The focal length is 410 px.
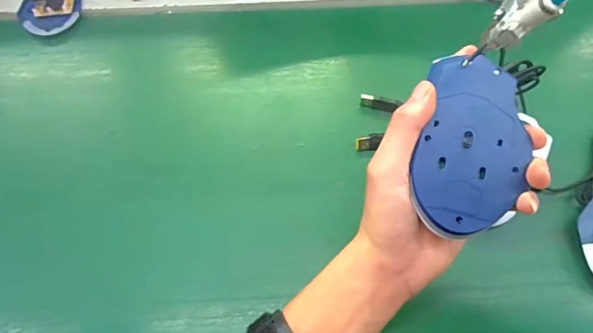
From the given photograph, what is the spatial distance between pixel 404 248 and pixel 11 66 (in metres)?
0.491

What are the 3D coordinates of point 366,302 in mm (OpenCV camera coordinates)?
(45, 87, 261)

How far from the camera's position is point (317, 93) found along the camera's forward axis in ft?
1.483

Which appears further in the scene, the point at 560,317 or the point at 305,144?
the point at 305,144

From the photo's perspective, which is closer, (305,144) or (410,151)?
(410,151)

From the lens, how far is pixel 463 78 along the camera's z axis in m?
0.267

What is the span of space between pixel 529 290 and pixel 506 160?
0.512 ft

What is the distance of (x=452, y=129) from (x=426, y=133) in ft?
0.055

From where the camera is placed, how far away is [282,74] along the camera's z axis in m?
0.465

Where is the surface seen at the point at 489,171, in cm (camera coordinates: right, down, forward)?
(12.1, 0.3, 25.9)

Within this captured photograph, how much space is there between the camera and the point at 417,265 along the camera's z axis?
269 millimetres

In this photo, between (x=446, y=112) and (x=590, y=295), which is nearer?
(x=446, y=112)

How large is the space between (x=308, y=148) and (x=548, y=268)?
0.241m

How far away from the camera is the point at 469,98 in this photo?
26.5cm

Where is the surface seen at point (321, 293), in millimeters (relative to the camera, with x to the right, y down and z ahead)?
(16, 83, 268)

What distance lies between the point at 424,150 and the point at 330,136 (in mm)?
181

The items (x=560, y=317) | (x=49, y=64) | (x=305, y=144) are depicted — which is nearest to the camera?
(x=560, y=317)

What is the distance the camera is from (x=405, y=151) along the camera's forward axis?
10.04 inches

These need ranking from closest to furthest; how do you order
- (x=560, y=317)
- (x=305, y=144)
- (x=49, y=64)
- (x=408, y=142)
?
(x=408, y=142)
(x=560, y=317)
(x=305, y=144)
(x=49, y=64)

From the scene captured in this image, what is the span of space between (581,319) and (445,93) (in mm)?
235

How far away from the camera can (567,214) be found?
380mm

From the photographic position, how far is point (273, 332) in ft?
0.855

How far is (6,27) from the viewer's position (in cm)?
59.0
